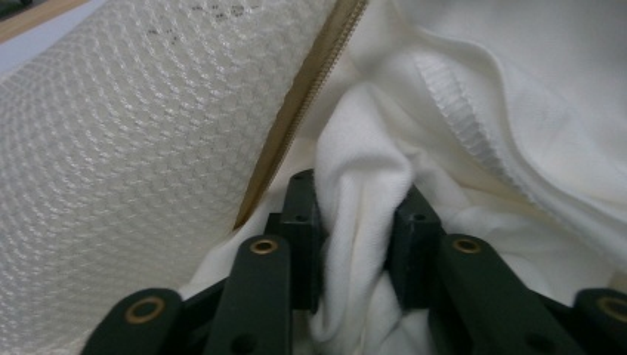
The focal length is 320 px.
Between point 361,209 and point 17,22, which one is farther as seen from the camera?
point 17,22

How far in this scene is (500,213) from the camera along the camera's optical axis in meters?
0.095

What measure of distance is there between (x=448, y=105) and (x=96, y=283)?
0.399 feet

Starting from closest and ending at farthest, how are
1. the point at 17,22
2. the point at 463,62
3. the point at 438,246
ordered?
the point at 438,246, the point at 463,62, the point at 17,22

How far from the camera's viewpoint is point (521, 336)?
4.9 cm

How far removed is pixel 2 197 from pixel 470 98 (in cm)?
15.3

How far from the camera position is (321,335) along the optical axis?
7.8 centimetres

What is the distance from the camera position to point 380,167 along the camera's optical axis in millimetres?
83

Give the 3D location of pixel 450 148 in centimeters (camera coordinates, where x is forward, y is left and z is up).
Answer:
(9.8, -4.2, 0.9)

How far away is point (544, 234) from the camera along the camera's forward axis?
95mm

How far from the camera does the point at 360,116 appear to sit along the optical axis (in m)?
0.088

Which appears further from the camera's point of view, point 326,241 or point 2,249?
point 2,249

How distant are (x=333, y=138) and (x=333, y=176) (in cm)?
1.0

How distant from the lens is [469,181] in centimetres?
10.0

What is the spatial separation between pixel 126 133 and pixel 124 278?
0.155 feet

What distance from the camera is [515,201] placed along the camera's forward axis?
96 millimetres

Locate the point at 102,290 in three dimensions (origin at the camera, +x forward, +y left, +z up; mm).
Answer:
(102, 68, -36)

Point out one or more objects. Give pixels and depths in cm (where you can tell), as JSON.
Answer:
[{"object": "white garment", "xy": [473, 95], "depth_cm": 9.2}, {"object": "mesh bag", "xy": [126, 148]}]
